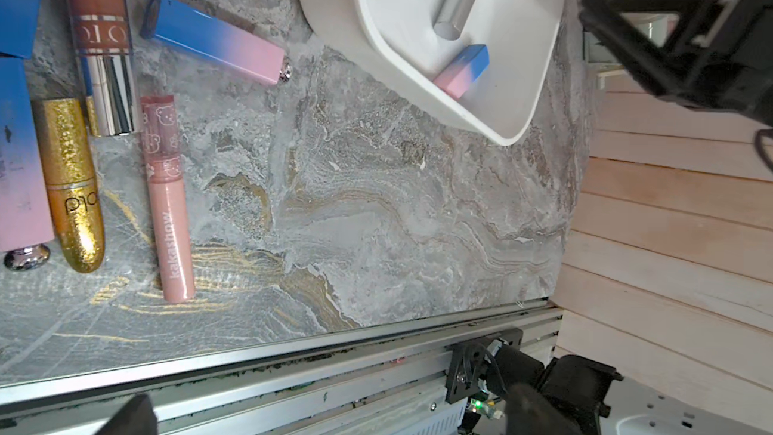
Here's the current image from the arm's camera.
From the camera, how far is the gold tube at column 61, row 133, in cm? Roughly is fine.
16 cm
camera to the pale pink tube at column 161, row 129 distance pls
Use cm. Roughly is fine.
19 cm
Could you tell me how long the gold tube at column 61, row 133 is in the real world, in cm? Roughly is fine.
7 cm
